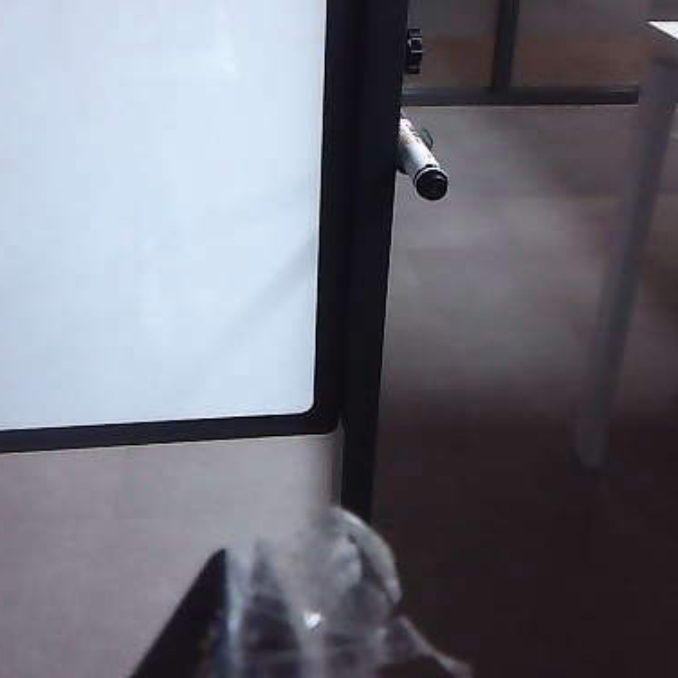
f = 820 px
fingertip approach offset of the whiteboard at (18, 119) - 31 centimetres.
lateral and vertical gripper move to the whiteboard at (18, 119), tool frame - Left by 14 centimetres, down by 8 centimetres.
